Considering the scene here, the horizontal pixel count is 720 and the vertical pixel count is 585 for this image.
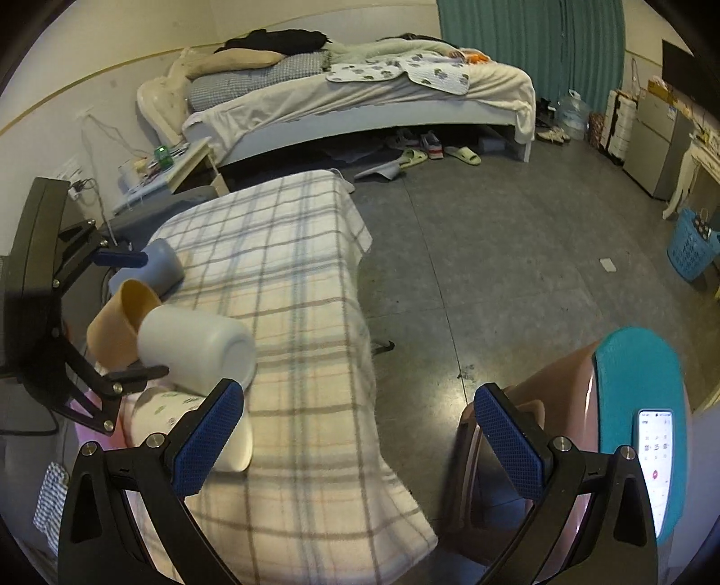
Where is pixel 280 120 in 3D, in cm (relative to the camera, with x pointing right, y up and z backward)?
(-40.6, 92.9, -115.8)

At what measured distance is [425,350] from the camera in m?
0.770

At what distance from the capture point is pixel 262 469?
18.0 centimetres

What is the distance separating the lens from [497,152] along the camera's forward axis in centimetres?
144.6

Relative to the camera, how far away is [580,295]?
772 mm

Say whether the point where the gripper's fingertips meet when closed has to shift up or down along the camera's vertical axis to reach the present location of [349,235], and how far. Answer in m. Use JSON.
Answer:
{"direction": "up", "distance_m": 0.123}

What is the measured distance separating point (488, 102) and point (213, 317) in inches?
62.06

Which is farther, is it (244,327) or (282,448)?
(244,327)

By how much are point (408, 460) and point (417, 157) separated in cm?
146.5

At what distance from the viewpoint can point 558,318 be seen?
29.29 inches

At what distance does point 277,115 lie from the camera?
1.146 m

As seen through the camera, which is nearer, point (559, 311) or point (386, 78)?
point (559, 311)

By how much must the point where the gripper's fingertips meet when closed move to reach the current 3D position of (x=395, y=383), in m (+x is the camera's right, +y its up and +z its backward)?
(0.097, -0.183, -0.598)

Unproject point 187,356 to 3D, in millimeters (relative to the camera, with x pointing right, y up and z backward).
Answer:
(-130, -41, -179)

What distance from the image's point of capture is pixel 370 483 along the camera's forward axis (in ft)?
0.559

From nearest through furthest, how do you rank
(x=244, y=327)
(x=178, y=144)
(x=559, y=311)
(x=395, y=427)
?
1. (x=244, y=327)
2. (x=395, y=427)
3. (x=559, y=311)
4. (x=178, y=144)

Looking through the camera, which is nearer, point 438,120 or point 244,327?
point 244,327

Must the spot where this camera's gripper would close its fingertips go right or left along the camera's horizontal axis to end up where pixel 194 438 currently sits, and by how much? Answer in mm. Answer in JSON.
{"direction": "left", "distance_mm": 53}

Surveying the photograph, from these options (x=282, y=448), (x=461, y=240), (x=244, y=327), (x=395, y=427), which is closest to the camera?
(x=282, y=448)

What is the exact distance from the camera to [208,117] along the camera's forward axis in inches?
42.74

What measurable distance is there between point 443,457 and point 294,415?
550 mm

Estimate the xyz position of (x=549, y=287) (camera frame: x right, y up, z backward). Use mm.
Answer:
(674, 54, -818)

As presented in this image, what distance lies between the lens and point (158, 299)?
288mm

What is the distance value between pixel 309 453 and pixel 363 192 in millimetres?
1286

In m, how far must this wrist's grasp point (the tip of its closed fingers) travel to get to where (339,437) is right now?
0.090

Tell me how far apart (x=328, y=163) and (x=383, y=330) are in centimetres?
121.8

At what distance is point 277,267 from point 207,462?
10.24 inches
